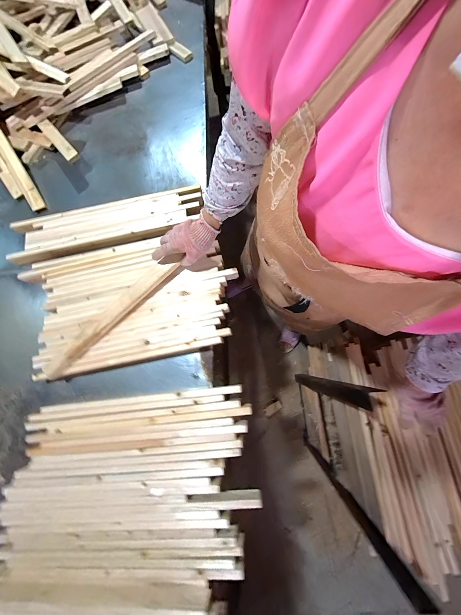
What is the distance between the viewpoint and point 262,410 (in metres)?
1.12

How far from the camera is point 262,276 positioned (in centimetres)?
66.8

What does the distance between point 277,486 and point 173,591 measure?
0.71 metres

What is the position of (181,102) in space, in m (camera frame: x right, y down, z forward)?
(-0.171, -0.708, 0.776)

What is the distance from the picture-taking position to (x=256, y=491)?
0.47 meters

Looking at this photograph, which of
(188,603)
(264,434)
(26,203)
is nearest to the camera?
(188,603)

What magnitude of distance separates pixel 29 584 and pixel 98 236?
784 mm

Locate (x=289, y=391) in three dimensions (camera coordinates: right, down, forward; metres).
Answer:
(0.300, 0.428, 1.144)

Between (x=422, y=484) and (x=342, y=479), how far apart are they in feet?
0.67

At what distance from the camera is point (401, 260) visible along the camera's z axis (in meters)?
0.18

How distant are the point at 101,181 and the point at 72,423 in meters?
0.71

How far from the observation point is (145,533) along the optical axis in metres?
0.46

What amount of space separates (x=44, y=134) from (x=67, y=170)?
16.3 centimetres

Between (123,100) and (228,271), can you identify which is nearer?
(228,271)

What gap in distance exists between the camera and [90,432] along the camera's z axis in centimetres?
52.4

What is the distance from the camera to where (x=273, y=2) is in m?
0.14

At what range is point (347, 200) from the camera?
0.601 ft

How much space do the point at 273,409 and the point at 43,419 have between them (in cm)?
91.0

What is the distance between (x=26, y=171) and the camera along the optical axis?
0.77m

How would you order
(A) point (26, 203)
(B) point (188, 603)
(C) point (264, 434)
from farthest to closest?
(C) point (264, 434) → (A) point (26, 203) → (B) point (188, 603)

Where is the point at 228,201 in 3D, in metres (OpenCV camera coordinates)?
(-0.003, -0.208, 0.445)

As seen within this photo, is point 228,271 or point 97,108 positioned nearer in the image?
point 228,271

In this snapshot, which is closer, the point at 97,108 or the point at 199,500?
the point at 199,500
